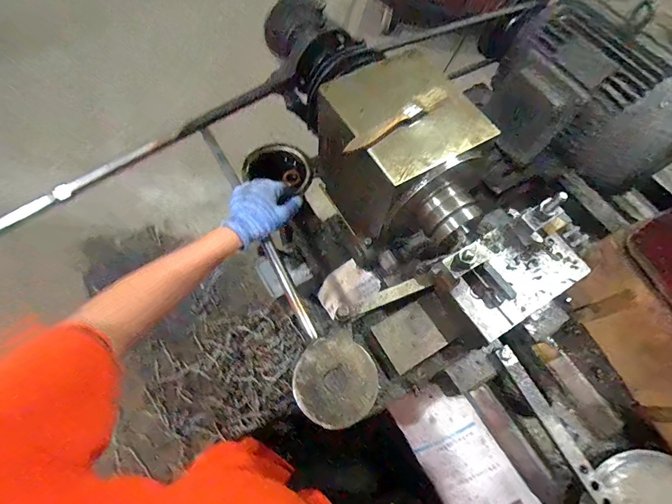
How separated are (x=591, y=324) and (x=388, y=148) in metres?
0.48

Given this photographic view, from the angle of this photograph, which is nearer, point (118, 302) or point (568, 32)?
point (118, 302)

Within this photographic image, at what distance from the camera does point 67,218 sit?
0.53 m

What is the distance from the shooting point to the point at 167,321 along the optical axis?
129.6cm

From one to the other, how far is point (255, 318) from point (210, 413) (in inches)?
13.84

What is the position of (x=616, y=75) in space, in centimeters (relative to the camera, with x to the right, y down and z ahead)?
(41.1, -25.8, 51.5)

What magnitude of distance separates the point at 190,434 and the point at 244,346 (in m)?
0.32

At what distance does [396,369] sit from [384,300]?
8.7 centimetres

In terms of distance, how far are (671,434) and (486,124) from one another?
0.56m

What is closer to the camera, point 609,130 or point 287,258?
point 609,130

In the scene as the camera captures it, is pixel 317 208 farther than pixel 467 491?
Yes

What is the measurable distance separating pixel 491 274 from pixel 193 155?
51.8 centimetres

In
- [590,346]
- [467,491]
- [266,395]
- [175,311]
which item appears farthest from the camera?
[175,311]

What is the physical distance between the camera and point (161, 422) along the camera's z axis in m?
1.15

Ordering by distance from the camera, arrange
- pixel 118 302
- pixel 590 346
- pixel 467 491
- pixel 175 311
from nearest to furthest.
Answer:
pixel 118 302, pixel 467 491, pixel 590 346, pixel 175 311

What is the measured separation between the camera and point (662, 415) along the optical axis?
21.34 inches

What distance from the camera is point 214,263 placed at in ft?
1.58

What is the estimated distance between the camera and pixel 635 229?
49.3 cm

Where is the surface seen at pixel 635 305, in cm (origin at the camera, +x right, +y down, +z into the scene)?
(44.3, 7.9, 52.0)

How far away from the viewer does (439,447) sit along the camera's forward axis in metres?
0.53

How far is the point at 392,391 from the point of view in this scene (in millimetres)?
436

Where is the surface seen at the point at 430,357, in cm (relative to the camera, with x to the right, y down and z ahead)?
(12.1, 13.5, 45.0)

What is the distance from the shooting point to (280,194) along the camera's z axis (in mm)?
509
